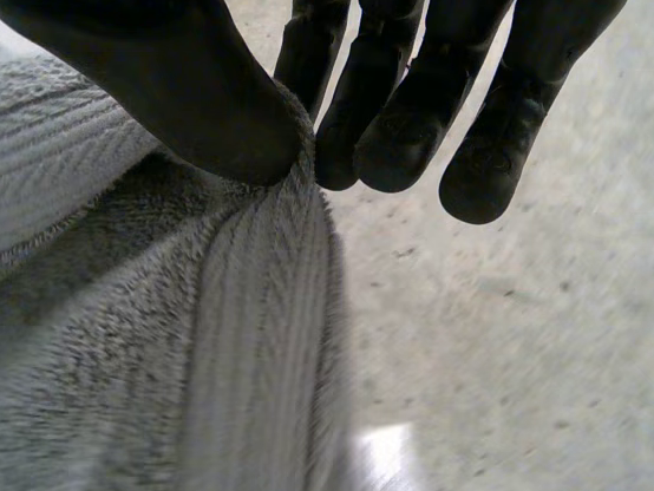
range to the spot at column 653, row 196	0.570 m
lens-to-spot at column 475, row 445 distance	0.482 m
far object the spot at column 634, row 392 vs the spot at column 431, row 266	the spot at column 431, row 266
further back: the spot at column 584, row 102 or the spot at column 651, row 322	the spot at column 584, row 102
the spot at column 634, row 392 → the spot at column 431, row 266 length	0.247 m
measured distance the spot at column 584, row 102 to the spot at column 589, row 211	0.183 m
the spot at column 589, row 211 distance to camera	0.576 m
